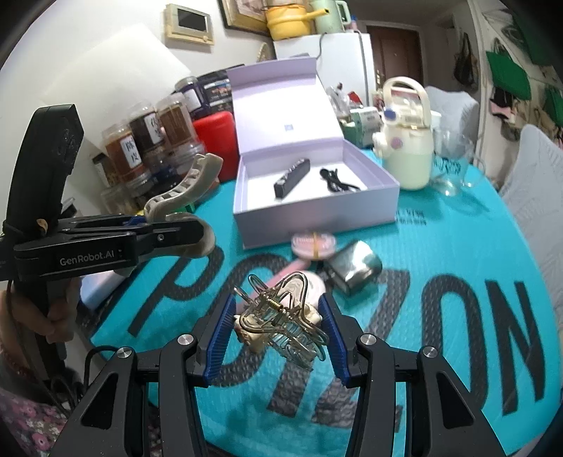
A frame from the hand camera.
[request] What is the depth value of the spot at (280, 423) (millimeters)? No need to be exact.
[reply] 126 mm
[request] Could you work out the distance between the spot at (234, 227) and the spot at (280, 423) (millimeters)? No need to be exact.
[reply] 274 mm
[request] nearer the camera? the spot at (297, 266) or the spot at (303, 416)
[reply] the spot at (303, 416)
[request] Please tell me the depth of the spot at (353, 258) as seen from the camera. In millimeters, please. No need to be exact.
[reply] 202 mm
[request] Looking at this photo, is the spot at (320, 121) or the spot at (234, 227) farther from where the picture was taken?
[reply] the spot at (320, 121)
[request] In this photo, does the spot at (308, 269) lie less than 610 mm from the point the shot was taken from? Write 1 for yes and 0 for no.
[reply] 1
